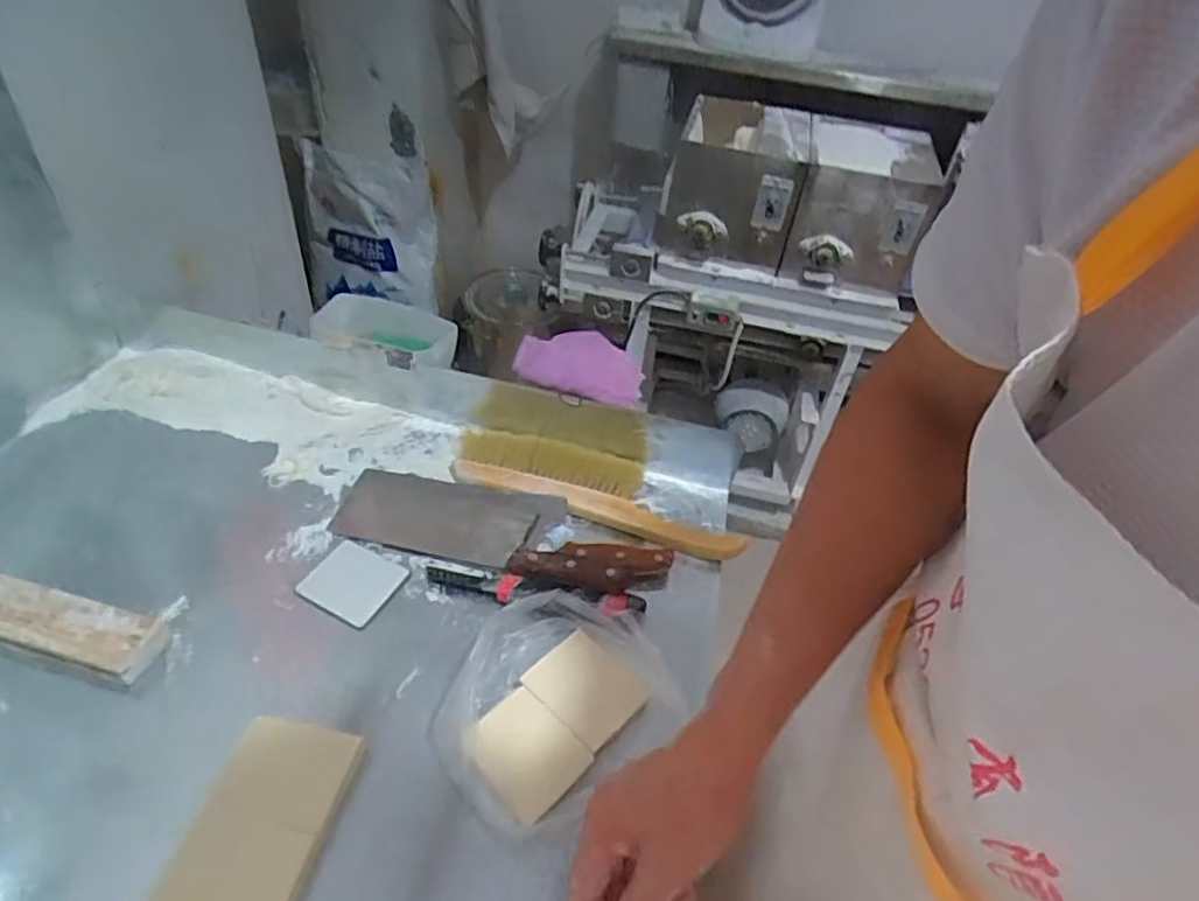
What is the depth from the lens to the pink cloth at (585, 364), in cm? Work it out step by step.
Edge pixels: (518, 346), (643, 378)
Actual size parallel to the image plane ≈ 15.4 cm
Size in the image = √((643 − 518)² + (378 − 346)²) = 129 px
Focal length ≈ 690 px
Depth = focal length × actual size / size in the image = 690 × 15.4 / 129 = 82.4 cm
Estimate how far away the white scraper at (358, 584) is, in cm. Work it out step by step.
Edge pixels: (319, 562), (386, 603)
Actual size parallel to the image plane ≈ 7.9 cm
Size in the image = √((386 − 319)² + (603 − 562)²) = 79 px
Depth = focal length × actual size / size in the image = 690 × 7.9 / 79 = 69.0 cm
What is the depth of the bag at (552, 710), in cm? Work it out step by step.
Edge pixels: (456, 782), (639, 621)
Actual size parallel to the image plane ≈ 21.1 cm
Size in the image = √((639 − 456)² + (782 − 621)²) = 244 px
Depth = focal length × actual size / size in the image = 690 × 21.1 / 244 = 59.7 cm
